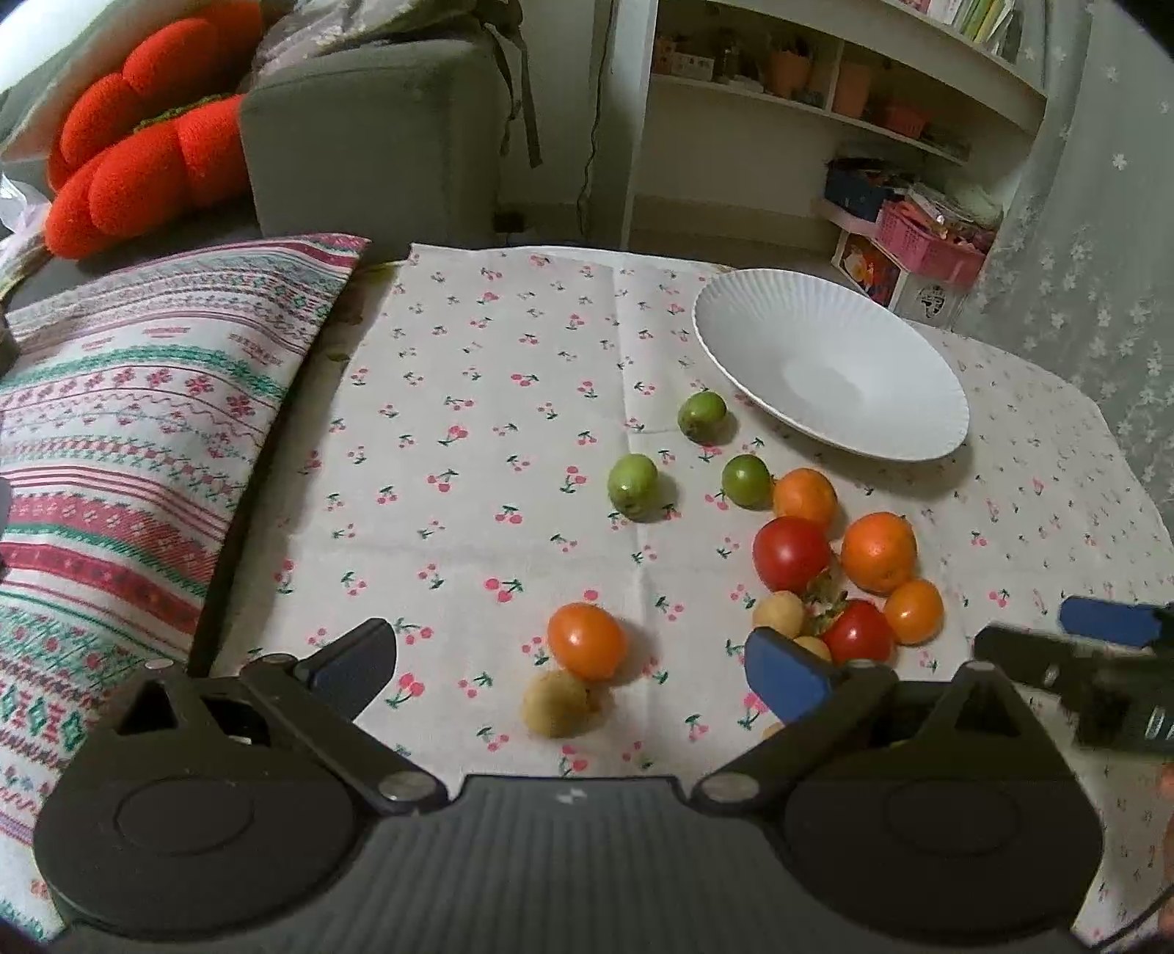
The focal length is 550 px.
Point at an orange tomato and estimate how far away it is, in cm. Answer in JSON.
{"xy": [588, 643], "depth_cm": 21.3}
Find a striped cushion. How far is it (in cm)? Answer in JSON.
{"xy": [148, 382], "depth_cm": 23.3}
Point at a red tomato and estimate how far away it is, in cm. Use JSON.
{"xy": [792, 551], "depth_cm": 24.0}
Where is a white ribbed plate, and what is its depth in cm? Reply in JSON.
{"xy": [817, 352], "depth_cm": 38.2}
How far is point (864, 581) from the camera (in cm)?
25.0
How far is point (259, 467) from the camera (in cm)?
28.8
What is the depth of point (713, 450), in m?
0.320
